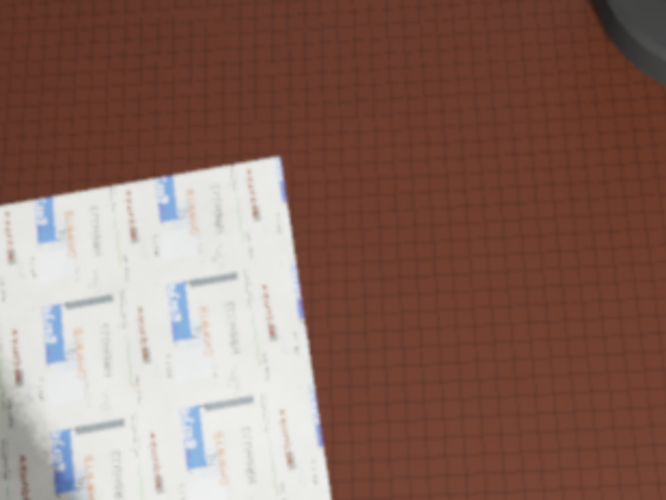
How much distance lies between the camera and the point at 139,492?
2.212 ft

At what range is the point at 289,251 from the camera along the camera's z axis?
70.6cm

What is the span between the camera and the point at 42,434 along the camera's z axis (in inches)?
27.09

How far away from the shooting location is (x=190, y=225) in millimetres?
715

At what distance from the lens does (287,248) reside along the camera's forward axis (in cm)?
70.6

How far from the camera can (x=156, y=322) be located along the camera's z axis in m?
0.700
